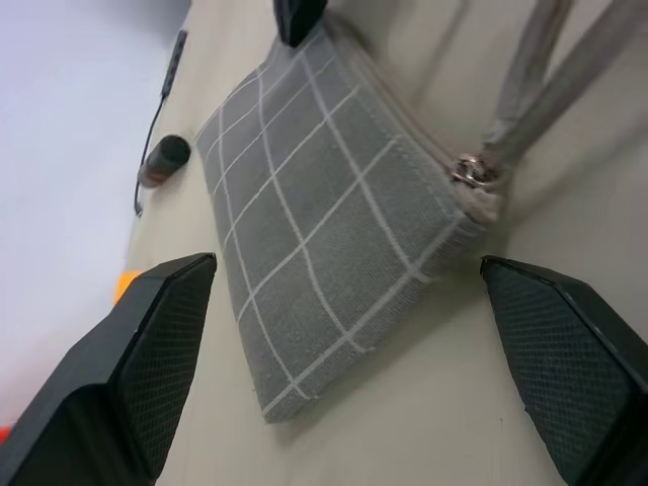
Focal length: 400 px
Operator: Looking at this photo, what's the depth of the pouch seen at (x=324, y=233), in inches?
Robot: 5.2 inches
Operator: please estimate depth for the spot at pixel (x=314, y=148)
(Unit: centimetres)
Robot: 14.7 centimetres
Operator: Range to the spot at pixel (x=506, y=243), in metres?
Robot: 0.102 metres
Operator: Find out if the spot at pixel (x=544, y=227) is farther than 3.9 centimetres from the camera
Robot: Yes
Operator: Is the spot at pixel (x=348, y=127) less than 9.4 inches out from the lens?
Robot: Yes
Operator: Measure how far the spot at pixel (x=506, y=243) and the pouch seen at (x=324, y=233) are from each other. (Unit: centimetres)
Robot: 5.6 centimetres
